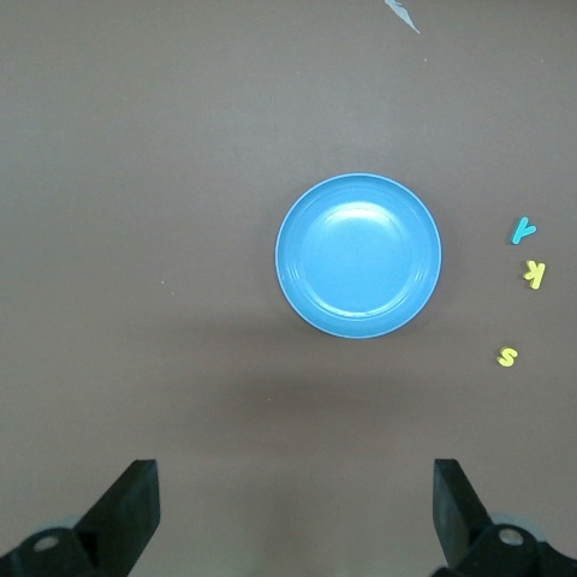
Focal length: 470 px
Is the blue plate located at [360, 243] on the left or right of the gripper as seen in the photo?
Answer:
I'm going with right.
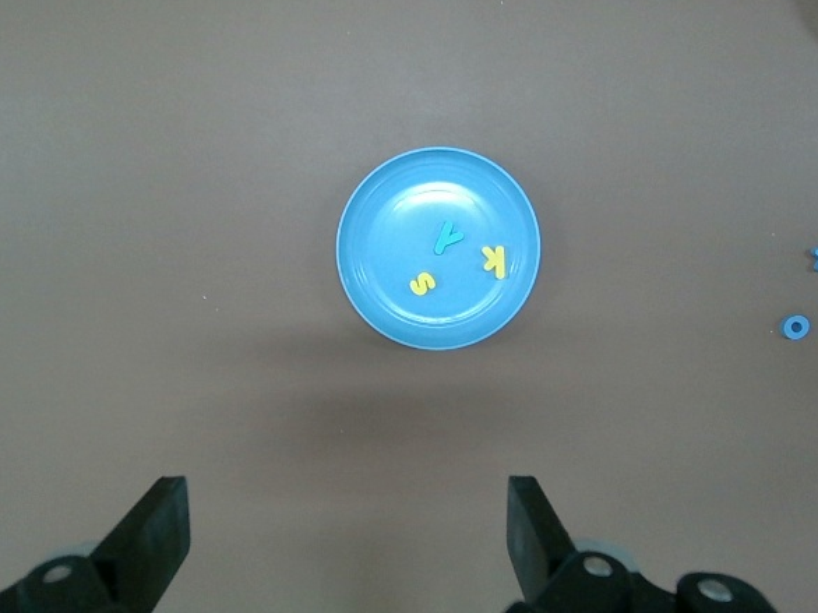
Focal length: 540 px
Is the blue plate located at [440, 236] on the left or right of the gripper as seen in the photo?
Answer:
I'm going with right.
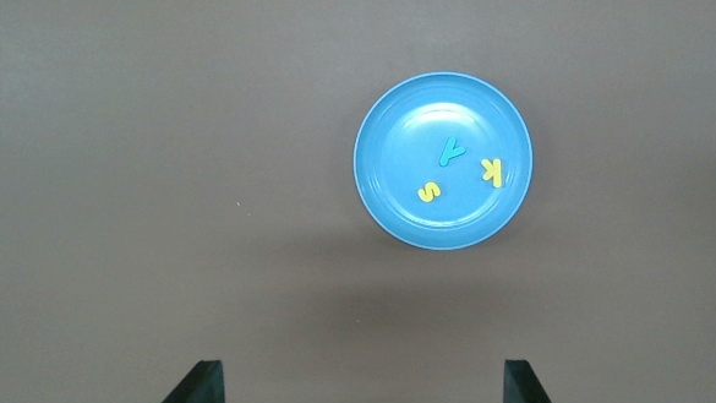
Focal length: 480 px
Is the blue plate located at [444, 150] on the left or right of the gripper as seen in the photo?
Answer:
I'm going with right.
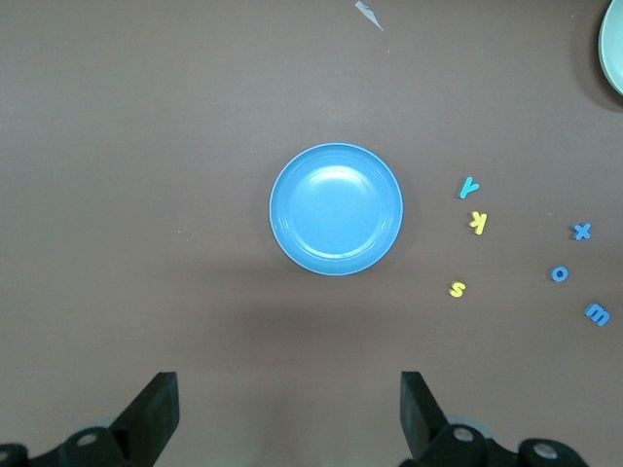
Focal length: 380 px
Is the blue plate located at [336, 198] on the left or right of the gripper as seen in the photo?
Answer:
I'm going with right.
